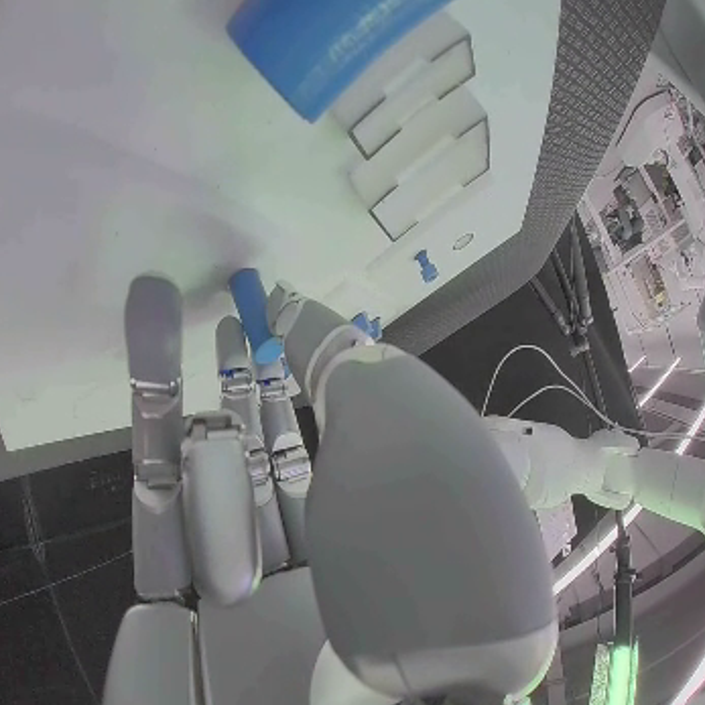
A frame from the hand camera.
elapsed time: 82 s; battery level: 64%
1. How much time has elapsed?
The elapsed time is 82 seconds.
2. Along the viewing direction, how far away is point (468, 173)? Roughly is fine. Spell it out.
thirteen centimetres
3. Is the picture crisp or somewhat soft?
Somewhat soft and grainy
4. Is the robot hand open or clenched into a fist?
The hand is partly open, with its fingers extended rather than clenched into a fist.
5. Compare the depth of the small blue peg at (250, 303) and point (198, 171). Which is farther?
the small blue peg at (250, 303)
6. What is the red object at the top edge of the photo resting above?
The object at the top edge is blue, not red, and it appears above the white table surface.
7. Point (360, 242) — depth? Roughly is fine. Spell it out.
eighteen centimetres
